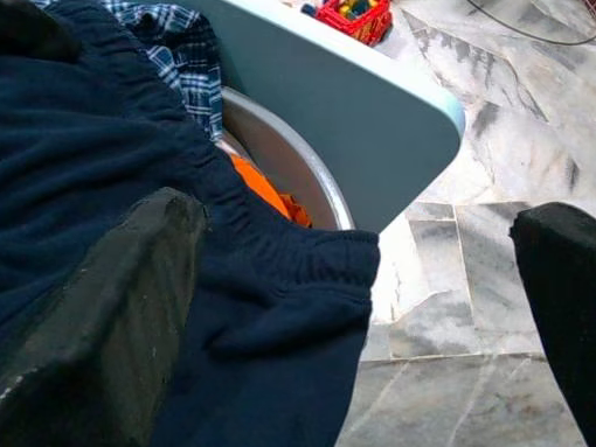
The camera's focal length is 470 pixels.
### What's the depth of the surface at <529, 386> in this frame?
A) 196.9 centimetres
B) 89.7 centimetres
B

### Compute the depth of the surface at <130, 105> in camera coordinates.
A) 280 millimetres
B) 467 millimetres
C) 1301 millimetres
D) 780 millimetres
A

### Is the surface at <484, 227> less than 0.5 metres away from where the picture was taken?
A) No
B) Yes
A

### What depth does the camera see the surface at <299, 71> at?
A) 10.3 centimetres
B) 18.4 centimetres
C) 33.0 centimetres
C

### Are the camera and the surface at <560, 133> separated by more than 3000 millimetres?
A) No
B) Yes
A

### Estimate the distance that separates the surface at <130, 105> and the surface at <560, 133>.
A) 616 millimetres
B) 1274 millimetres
B

